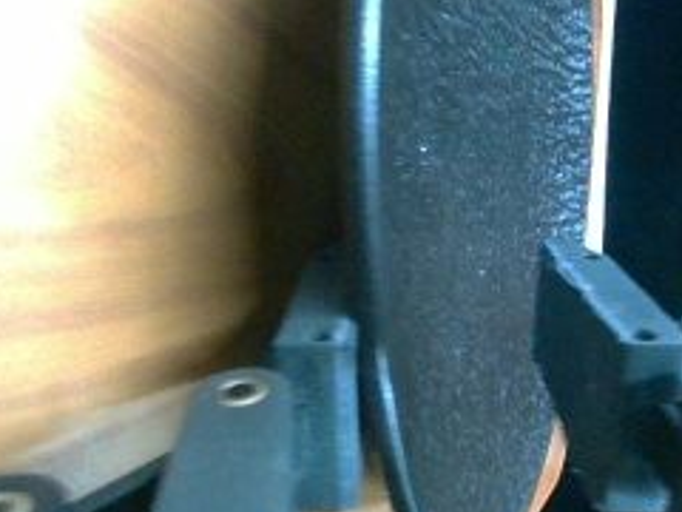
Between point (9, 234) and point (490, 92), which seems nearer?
point (9, 234)

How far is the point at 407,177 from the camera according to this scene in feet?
0.38

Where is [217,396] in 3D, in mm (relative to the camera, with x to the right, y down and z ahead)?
(-13, 15, 69)

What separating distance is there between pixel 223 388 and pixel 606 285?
55 millimetres

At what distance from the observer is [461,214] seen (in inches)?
5.98

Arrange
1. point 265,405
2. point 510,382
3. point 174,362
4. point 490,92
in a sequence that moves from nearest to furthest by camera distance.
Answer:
point 265,405 → point 174,362 → point 490,92 → point 510,382

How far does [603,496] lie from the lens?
7.6 centimetres

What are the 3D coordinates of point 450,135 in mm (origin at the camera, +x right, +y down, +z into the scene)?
(25, -28, 139)

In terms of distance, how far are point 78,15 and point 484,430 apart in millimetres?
143

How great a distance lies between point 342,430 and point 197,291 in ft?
0.10

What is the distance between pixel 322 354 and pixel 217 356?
29 millimetres

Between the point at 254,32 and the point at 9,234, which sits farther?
the point at 254,32

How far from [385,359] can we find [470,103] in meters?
0.09

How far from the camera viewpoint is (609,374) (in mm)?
75

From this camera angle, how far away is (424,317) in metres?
0.13

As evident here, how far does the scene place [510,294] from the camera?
187 mm

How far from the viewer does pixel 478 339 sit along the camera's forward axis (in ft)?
0.55

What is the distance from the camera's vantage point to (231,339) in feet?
0.33

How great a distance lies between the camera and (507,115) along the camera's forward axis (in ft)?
0.57

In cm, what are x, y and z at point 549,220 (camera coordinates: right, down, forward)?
(7.4, -1.3, 21.3)

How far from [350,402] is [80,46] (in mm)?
53

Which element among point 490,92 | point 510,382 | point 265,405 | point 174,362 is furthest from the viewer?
point 510,382
